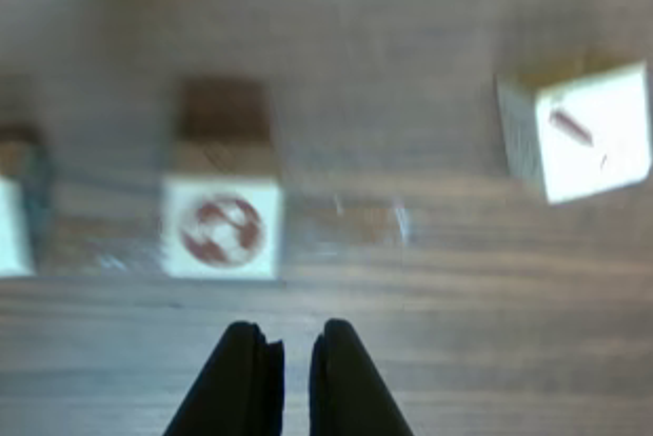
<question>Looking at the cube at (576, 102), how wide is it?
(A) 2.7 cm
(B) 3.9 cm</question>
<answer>B</answer>
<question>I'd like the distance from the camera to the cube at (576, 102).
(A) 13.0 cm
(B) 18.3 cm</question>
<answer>B</answer>
